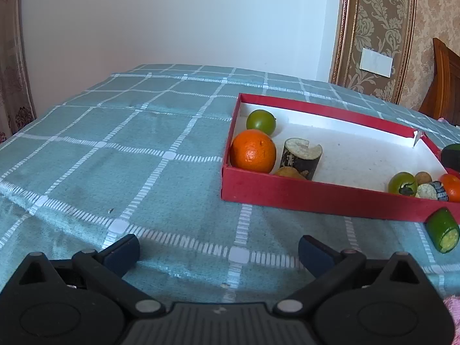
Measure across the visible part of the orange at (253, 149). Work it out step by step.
Physical size: about 3.8 cm
Opposite edges: (231, 145), (276, 154)
Size in the image = sqrt((276 - 231)^2 + (154 - 145)^2) = 46 px
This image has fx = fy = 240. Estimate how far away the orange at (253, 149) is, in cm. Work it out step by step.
Distance = focal length * physical size / size in the image = 240 * 3.8 / 46 = 19.8 cm
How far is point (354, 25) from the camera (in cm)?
63.8
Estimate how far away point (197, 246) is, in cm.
15.8
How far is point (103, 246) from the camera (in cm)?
14.9
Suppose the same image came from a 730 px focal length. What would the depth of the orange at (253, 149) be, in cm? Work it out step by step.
Distance = focal length * physical size / size in the image = 730 * 3.8 / 46 = 60.3 cm
